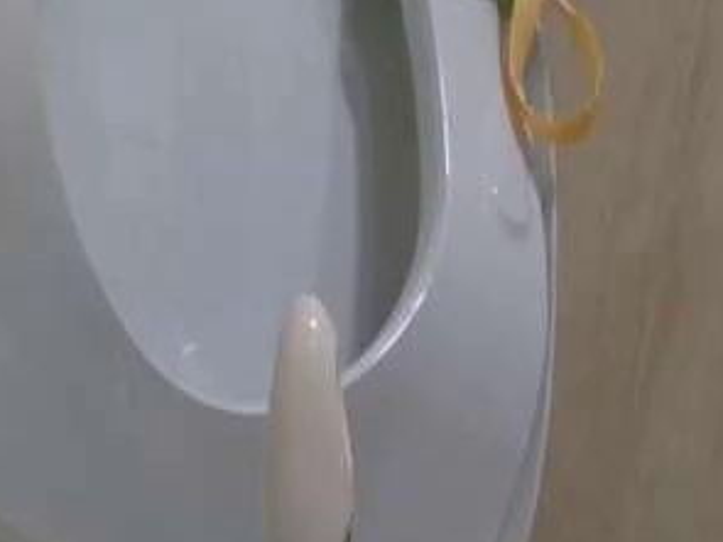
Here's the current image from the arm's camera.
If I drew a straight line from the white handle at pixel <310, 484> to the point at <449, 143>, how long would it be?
0.229 metres.

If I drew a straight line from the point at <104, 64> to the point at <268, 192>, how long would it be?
0.092 metres.

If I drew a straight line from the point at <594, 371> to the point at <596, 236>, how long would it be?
0.104 metres.

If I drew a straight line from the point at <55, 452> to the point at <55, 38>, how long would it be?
0.133 metres.

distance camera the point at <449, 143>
0.390 metres.

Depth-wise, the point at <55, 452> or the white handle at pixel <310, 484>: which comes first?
The white handle at pixel <310, 484>.

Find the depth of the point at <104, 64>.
0.338 metres.

